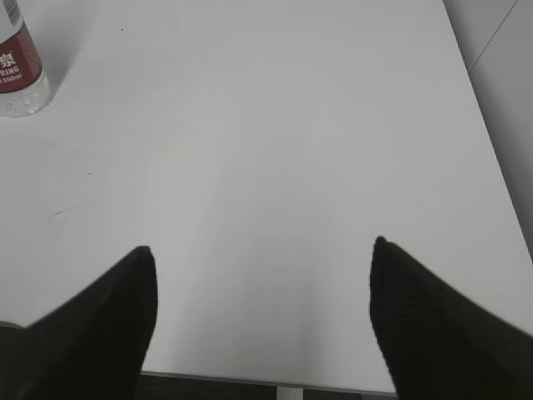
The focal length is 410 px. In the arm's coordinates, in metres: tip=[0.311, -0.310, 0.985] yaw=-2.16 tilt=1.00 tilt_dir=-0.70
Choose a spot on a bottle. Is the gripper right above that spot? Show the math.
Bottle: at (25, 87)
Spot straight below the gripper: (212, 375)
Error right in the picture ≈ -0.193 m
Error up in the picture ≈ 0.252 m
Picture right, in the arm's axes = (cos(yaw), sin(yaw)) = (cos(-2.16), sin(-2.16)) = (-0.556, -0.831)
Picture up, in the arm's axes = (-sin(yaw), cos(yaw)) = (0.831, -0.556)
Move = error right × picture right + error up × picture up = -0.193 × (-0.556, -0.831) + 0.252 × (0.831, -0.556) = (0.317, 0.020) m
New position = tip + move = (0.311, -0.310) + (0.317, 0.020) = (0.628, -0.290) m
Length of the move = √(0.317² + 0.020²) = 0.318 m
Lined up (within 0.02 m)? 0.318 ≥ 0.02, so no
